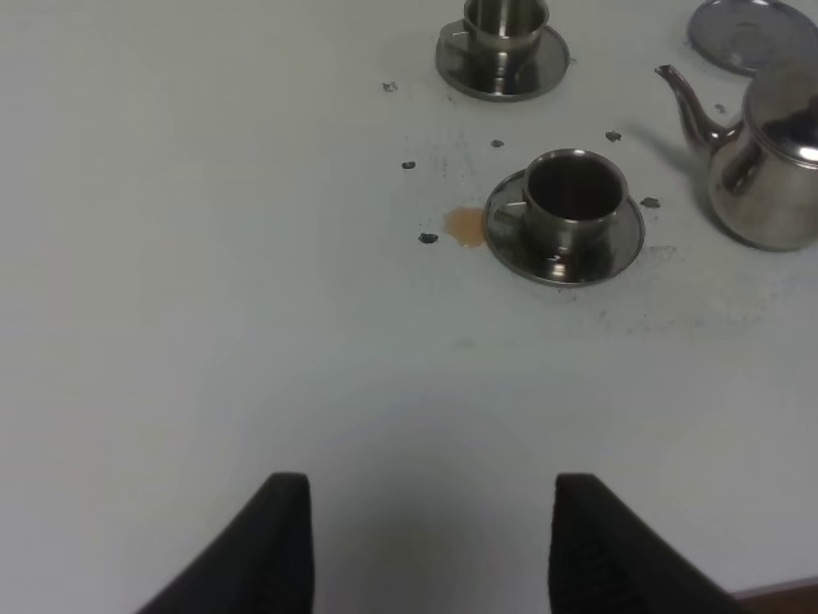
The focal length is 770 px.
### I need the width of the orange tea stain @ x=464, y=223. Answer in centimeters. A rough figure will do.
2 cm

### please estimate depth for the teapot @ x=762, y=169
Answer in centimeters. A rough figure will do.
41 cm

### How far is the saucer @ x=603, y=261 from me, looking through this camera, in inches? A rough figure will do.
17 in

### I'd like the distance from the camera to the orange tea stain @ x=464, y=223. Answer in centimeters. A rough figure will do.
46 cm

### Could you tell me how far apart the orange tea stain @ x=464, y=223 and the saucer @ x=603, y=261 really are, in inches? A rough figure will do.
3 in

